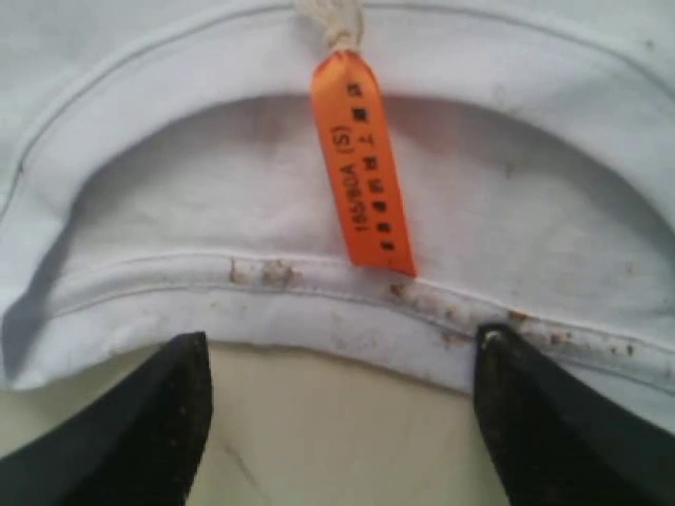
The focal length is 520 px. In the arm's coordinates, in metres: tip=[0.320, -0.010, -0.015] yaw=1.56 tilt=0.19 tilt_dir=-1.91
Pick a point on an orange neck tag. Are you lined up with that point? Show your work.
Orange neck tag: at (363, 158)
Going straight down, the gripper lands at: (348, 350)
Gap right in the image ≈ 0.003 m
Gap up in the image ≈ 0.049 m
Image right, in the arm's axes = (cos(yaw), sin(yaw)) = (cos(1.56), sin(1.56)) = (0.011, 1.000)
Image up, in the arm's axes = (-sin(yaw), cos(yaw)) = (-1.000, 0.011)
Move = gap right · image right + gap up · image up = 0.003 · (0.011, 1.000) + 0.049 · (-1.000, 0.011) = (-0.049, 0.004) m
New position = tip + move = (0.320, -0.010) + (-0.049, 0.004) = (0.271, -0.006) m
Length of the move = √((-0.049)² + 0.004²) = 0.049 m
Lined up (within 0.02 m)? 0.049 ≥ 0.02, so no
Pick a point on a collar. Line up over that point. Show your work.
Collar: at (315, 307)
Going straight down, the gripper lands at: (348, 350)
Gap right in the image ≈ -0.008 m
Gap up in the image ≈ 0.011 m
Image right, in the arm's axes = (cos(yaw), sin(yaw)) = (cos(1.56), sin(1.56)) = (0.011, 1.000)
Image up, in the arm's axes = (-sin(yaw), cos(yaw)) = (-1.000, 0.011)
Move = gap right · image right + gap up · image up = -0.008 · (0.011, 1.000) + 0.011 · (-1.000, 0.011) = (-0.011, -0.008) m
New position = tip + move = (0.320, -0.010) + (-0.011, -0.008) = (0.309, -0.018) m
Length of the move = √((-0.011)² + (-0.008)²) = 0.014 m
Already lined up (within 0.02 m)? 0.014 < 0.02, so yes
